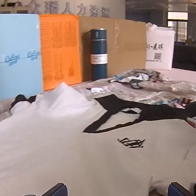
Q: Camera-to-small black crest at (132, 143) range in cm?
A: I'd say 27.9 centimetres.
Q: Camera-to-point at (123, 174) range in cm?
A: I'd say 21.2 centimetres.
Q: Camera-to-point at (152, 167) range in cm?
A: I'd say 22.0 centimetres.
